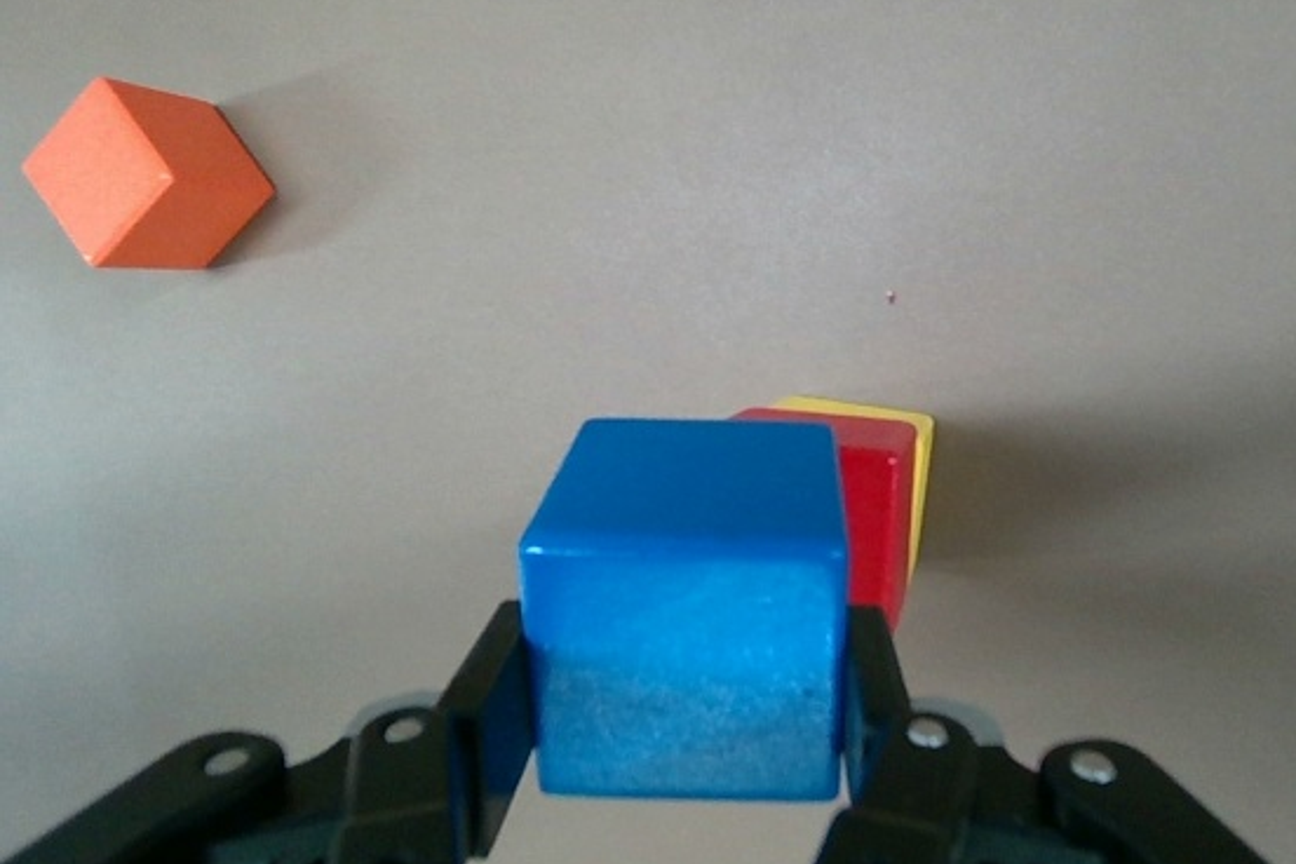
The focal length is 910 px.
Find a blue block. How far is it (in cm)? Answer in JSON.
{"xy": [686, 538], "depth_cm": 14.1}
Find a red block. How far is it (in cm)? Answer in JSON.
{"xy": [879, 449], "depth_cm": 20.9}
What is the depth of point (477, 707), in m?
0.123
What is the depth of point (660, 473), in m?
0.162
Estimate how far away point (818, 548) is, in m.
0.139
